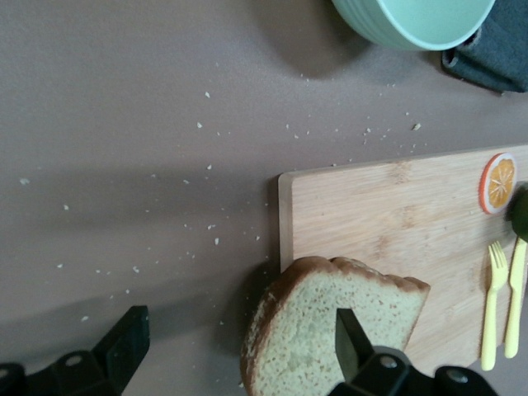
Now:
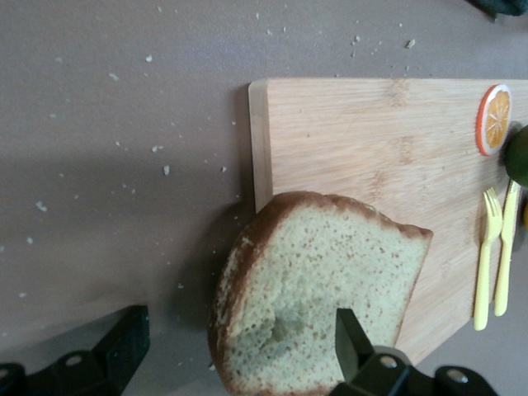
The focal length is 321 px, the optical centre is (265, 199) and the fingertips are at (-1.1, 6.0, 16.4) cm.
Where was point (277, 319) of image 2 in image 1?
[292, 354]
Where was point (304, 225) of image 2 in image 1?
[315, 286]
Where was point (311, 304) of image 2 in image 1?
[319, 344]
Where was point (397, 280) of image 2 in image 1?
[395, 326]
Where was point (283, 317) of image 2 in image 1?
[297, 352]
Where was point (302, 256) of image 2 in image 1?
[313, 308]
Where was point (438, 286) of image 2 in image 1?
[441, 329]
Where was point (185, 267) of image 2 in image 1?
[225, 309]
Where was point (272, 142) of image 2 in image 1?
[294, 221]
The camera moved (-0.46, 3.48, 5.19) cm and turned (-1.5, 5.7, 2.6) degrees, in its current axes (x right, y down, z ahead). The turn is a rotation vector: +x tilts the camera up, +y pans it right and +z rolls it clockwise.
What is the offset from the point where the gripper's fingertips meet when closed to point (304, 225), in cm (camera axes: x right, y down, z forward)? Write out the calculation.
In image 1: (315, 286)
Lens distortion: small
With the camera's turn undone = (315, 286) rotated by (1.5, -5.7, -2.6) degrees = (286, 275)
Disparity in y = 275 - 225 = 50 px
Pixels from centre = 275 - 199 = 76 px
Depth = (focal length * move down - pixels from centre * move ahead) / disparity = (321 * 3.48 - 76 * 5.19) / 50 = (1117.08 - 394.44) / 50 = 722.64 / 50 = 14.5 cm
Right of the camera = (x - centre x) * depth / focal length = (304 - 265) * 14.5 / 321 = 1.8 cm
Down from the camera = (y - centre y) * depth / focal length = (225 - 199) * 14.5 / 321 = 1.2 cm
From the fingertips = (right, down, depth) - fingertips = (1.8, 1.2, 14.5) - (-1.1, 6.0, 16.4) = (2.9, -4.8, -1.9) cm
Between the fingers? no
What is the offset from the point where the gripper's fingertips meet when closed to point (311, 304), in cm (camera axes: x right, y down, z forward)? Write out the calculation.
In image 1: (319, 344)
Lens distortion: small, but the parallax is too slight for a reliable depth
Depth by eye: about 15.6 cm
Right of the camera = (x - centre x) * depth / focal length = (311 - 265) * 15.6 / 321 = 2.2 cm
Down from the camera = (y - centre y) * depth / focal length = (304 - 199) * 15.6 / 321 = 5.1 cm
From the fingertips = (right, down, depth) - fingertips = (2.2, 5.1, 15.6) - (-1.1, 6.0, 16.4) = (3.3, -0.9, -0.8) cm
Between the fingers? maybe
